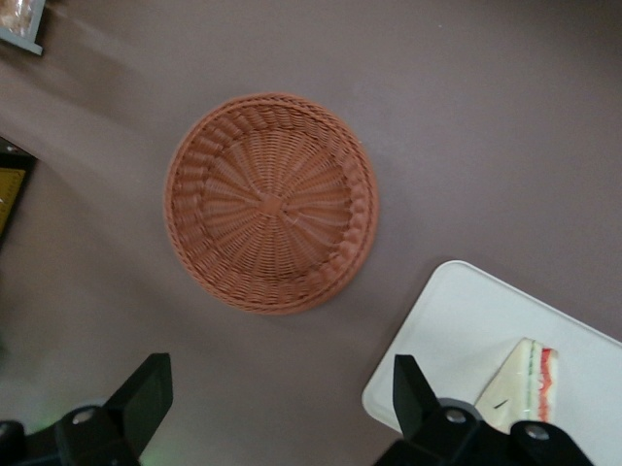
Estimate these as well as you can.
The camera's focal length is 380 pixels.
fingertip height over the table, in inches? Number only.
15.2
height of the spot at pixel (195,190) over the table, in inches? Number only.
0.9
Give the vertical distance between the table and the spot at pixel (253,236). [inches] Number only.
0.6
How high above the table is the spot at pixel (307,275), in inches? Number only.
0.7
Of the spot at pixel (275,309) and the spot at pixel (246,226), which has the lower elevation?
spot at pixel (246,226)
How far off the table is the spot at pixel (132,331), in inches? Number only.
0.0
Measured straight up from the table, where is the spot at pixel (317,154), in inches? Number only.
0.7
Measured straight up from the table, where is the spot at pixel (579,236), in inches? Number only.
0.0
